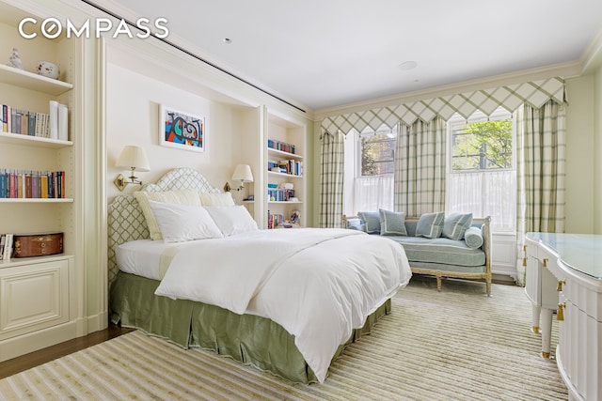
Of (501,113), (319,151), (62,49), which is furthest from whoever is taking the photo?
(319,151)

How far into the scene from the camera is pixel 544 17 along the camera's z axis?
2.73m

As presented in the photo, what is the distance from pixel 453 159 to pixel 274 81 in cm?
288

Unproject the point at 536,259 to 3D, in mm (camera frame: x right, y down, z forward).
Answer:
(1588, 399, 2082)

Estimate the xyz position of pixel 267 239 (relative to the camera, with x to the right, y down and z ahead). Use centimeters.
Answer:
(-23, 27, 214)

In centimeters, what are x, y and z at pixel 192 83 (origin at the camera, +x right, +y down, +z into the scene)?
(-120, -130, 342)

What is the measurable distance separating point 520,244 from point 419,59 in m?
2.60

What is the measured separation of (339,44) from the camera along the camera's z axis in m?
3.22

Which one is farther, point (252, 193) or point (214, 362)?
point (252, 193)

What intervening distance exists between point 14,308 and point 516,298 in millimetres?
4443

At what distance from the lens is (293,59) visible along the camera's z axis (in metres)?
3.56

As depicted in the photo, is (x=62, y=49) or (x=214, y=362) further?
(x=62, y=49)

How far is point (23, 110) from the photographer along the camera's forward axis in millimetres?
2236

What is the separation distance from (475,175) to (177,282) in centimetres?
424

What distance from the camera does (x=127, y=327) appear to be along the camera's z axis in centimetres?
252

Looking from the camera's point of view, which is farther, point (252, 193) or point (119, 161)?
point (252, 193)

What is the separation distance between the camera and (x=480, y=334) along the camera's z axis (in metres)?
2.41

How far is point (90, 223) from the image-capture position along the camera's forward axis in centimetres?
244

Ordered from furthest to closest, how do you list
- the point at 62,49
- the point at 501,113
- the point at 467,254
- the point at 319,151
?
the point at 319,151
the point at 501,113
the point at 467,254
the point at 62,49

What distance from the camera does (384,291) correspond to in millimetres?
2273

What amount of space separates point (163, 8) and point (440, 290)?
13.2 feet

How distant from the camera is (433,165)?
450 cm

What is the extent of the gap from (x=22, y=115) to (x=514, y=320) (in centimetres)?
420
